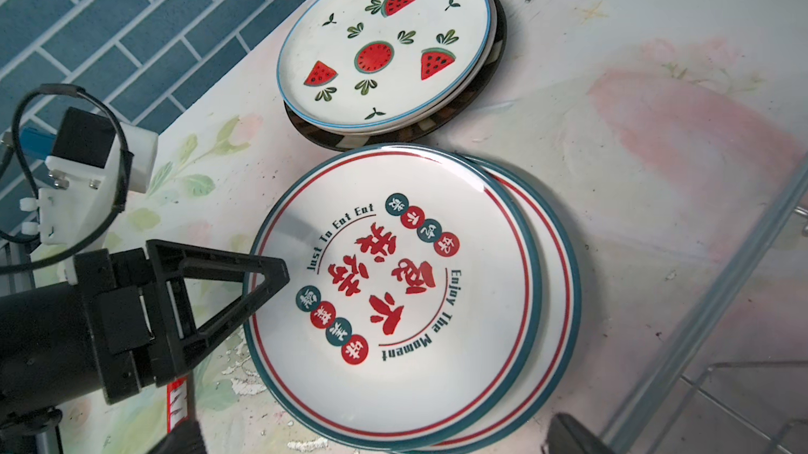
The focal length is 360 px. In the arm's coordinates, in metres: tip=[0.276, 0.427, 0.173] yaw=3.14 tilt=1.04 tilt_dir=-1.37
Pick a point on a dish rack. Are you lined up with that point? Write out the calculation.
Dish rack: at (668, 370)
Going straight down, the gripper lands at: (443, 447)
Error right in the picture ≈ 0.129 m
Error up in the picture ≈ 0.034 m
Picture right, in the arm's axes = (cos(yaw), sin(yaw)) = (cos(3.14), sin(3.14)) = (-1.000, 0.002)
Picture up, in the arm's axes = (-sin(yaw), cos(yaw)) = (-0.002, -1.000)
Move = error right × picture right + error up × picture up = 0.129 × (-1.000, 0.002) + 0.034 × (-0.002, -1.000) = (-0.129, -0.034) m
Target = tip + move = (0.276, 0.427) + (-0.129, -0.034) = (0.147, 0.393) m
Distance to move = √((-0.129)² + (-0.034)²) = 0.133 m
Lined up (within 0.02 m)? 0.133 ≥ 0.02, so no
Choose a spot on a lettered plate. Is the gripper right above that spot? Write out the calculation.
Lettered plate: at (541, 372)
Going straight down, the gripper lands at: (443, 447)
Error right in the picture ≈ 0.060 m
Error up in the picture ≈ 0.034 m
Picture right, in the arm's axes = (cos(yaw), sin(yaw)) = (cos(3.14), sin(3.14)) = (-1.000, 0.002)
Picture up, in the arm's axes = (-sin(yaw), cos(yaw)) = (-0.002, -1.000)
Move = error right × picture right + error up × picture up = 0.060 × (-1.000, 0.002) + 0.034 × (-0.002, -1.000) = (-0.060, -0.034) m
Target = tip + move = (0.276, 0.427) + (-0.060, -0.034) = (0.216, 0.393) m
Distance to move = √((-0.060)² + (-0.034)²) = 0.069 m
Lined up (within 0.02 m)? 0.069 ≥ 0.02, so no
